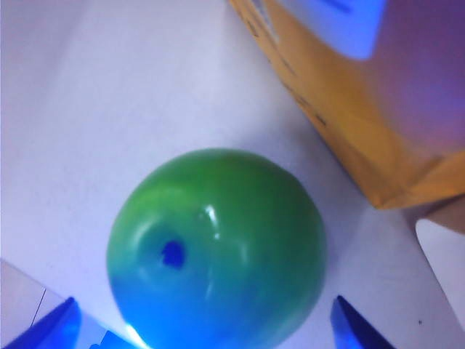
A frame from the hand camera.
lateral and vertical fingertip move to the apple at pixel (216, 251): right: 0.3 cm and up: 0.9 cm
remaining stroke from the gripper tips to the apple at pixel (216, 251): 1.1 cm
